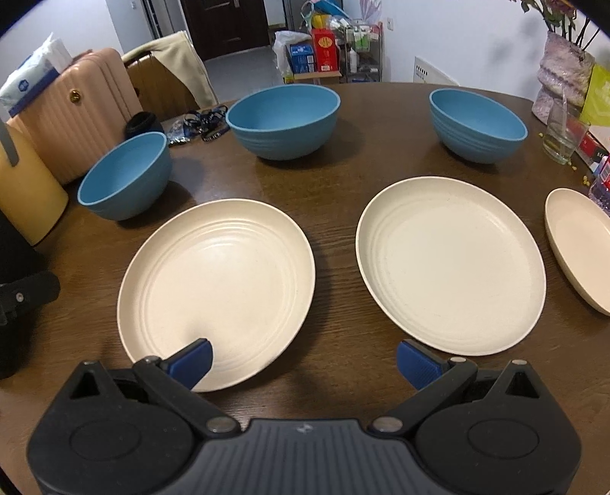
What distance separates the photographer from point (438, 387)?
70 millimetres

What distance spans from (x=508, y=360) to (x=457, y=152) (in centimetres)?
27.2

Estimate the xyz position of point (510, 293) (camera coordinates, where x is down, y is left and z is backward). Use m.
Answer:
(0.018, -0.197, -0.221)

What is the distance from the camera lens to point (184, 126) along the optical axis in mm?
434

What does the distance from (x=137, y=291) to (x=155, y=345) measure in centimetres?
6.5

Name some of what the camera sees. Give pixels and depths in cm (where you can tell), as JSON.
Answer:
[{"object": "medium plate", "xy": [450, 263], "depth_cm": 24.8}, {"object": "lanyard", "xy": [202, 122], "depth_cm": 43.2}, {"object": "glass", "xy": [564, 133]}, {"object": "table", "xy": [343, 160], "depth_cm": 34.9}, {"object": "flower vase", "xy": [562, 78]}, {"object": "large plate", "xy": [217, 289], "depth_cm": 25.9}]

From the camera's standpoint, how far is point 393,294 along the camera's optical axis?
237mm

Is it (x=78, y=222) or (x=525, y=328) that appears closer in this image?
(x=525, y=328)

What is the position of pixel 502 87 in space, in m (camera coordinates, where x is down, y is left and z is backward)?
(-0.611, -0.639, -0.600)

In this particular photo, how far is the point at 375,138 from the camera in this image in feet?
1.227

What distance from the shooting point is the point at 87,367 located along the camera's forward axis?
0.222ft

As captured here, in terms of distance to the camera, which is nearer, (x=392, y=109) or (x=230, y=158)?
(x=230, y=158)

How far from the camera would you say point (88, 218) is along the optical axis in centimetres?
36.8

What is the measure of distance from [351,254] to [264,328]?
0.355 feet

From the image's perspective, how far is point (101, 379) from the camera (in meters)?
0.064

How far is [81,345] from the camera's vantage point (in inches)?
9.77

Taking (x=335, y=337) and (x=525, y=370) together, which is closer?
(x=525, y=370)

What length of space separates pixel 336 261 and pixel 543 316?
0.227 metres
